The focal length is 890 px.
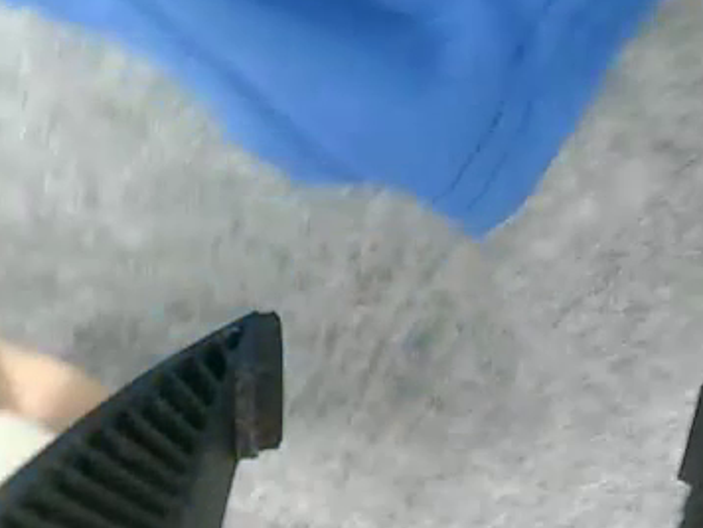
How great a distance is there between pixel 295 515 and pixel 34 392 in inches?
3.19

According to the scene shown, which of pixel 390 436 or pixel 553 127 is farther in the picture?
pixel 390 436

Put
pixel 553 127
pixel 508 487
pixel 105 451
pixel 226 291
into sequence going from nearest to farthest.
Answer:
pixel 105 451 < pixel 553 127 < pixel 226 291 < pixel 508 487

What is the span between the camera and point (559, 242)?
0.699 feet

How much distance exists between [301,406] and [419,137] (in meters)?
0.087

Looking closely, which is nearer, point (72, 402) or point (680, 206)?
point (680, 206)

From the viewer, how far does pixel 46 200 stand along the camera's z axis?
0.214m

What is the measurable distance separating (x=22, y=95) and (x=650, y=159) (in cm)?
14.3

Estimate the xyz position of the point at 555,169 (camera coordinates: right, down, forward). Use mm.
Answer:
(47, -22, 204)

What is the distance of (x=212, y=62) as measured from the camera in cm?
18.7

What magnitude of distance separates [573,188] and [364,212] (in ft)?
0.160

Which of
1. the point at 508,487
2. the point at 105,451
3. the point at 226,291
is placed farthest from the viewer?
the point at 508,487

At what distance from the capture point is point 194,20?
18.4 cm

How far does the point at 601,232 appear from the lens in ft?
0.694

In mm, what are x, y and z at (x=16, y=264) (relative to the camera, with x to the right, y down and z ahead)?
(-84, 0, 223)

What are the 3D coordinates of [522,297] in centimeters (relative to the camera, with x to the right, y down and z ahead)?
(4.2, 0.8, 22.2)

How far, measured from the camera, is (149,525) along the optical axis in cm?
9.3

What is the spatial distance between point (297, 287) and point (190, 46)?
0.220 feet

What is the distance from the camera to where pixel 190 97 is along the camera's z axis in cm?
19.9

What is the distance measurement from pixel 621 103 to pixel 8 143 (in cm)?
14.0

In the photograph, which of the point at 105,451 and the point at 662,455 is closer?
the point at 105,451

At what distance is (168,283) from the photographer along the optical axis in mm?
224

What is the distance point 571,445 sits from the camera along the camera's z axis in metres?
0.244
